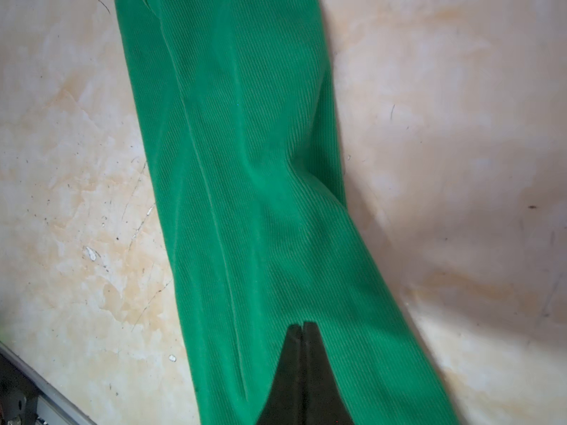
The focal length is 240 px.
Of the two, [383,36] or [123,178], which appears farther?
[123,178]

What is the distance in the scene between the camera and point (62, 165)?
0.260m

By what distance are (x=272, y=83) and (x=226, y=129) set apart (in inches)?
1.64

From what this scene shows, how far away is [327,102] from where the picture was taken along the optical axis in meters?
0.137

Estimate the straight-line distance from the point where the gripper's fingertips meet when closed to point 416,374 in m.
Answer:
0.078

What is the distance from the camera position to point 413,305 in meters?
0.127

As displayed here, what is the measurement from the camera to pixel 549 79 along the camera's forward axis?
0.320 ft

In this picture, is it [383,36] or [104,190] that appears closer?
[383,36]

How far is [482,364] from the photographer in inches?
4.50

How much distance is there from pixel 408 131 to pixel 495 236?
0.214 ft

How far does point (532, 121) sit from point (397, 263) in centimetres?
8.9

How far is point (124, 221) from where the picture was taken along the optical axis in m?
0.223

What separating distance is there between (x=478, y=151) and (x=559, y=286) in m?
0.068

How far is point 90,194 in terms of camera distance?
0.243 meters

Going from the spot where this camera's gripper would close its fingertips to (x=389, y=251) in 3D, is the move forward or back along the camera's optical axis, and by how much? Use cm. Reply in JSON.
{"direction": "forward", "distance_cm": 3.5}

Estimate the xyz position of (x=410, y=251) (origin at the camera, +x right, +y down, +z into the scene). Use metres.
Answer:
(0.070, 0.020, 0.126)

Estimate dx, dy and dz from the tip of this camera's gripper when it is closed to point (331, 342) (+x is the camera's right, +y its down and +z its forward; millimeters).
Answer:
(21, 19, 37)

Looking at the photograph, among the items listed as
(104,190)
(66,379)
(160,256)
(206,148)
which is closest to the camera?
(206,148)

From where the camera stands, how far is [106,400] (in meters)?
0.248

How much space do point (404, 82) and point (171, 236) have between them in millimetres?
188

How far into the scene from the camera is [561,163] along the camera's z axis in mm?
97

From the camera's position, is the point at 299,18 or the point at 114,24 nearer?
the point at 299,18

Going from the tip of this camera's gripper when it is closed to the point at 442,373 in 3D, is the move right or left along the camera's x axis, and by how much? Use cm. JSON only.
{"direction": "right", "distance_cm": 7.9}

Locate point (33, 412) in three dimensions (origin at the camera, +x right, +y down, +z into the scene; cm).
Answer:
(-28.3, 21.3, 30.0)

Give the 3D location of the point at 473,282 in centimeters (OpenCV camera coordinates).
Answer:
(9.7, 3.3, 11.4)

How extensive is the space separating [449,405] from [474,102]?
0.145 metres

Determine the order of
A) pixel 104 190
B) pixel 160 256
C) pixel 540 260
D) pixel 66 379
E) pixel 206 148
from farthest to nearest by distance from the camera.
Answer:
pixel 66 379 > pixel 104 190 > pixel 160 256 > pixel 206 148 > pixel 540 260
